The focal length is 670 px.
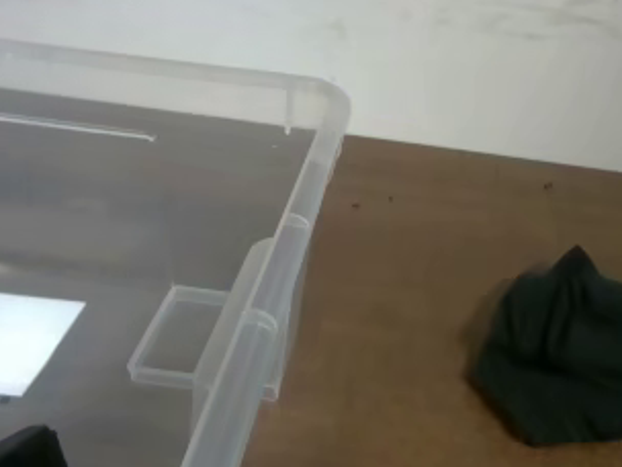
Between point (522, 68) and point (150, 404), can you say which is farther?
point (522, 68)

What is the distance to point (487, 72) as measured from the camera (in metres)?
0.578

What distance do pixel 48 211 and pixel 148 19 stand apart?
28.4 centimetres

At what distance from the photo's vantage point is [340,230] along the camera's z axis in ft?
1.574

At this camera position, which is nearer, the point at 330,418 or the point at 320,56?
the point at 330,418

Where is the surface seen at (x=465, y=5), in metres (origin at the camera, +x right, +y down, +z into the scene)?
(0.133, -0.196, 0.554)

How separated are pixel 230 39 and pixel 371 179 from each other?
18.5 centimetres

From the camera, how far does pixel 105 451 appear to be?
301mm

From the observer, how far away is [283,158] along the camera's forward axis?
1.133 feet

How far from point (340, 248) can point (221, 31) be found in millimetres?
259

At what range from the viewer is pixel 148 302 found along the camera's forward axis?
388 mm

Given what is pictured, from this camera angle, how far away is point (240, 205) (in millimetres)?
365

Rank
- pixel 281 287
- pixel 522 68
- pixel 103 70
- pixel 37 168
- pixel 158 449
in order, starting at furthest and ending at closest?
1. pixel 522 68
2. pixel 37 168
3. pixel 103 70
4. pixel 158 449
5. pixel 281 287

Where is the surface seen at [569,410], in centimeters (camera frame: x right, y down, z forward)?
(12.7, 8.6, 31.4)

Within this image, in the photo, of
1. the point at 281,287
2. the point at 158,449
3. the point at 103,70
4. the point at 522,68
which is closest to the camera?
the point at 281,287

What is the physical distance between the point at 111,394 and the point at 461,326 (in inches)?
7.69

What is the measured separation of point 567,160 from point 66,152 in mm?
441

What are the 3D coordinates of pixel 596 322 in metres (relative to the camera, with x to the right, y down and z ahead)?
(0.151, 0.047, 0.338)

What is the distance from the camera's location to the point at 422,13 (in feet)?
1.848

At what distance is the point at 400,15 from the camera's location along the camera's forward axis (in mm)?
568

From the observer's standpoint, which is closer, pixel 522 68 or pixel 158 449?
pixel 158 449

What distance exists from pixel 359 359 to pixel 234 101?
15.1 cm

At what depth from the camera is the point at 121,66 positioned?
0.331m
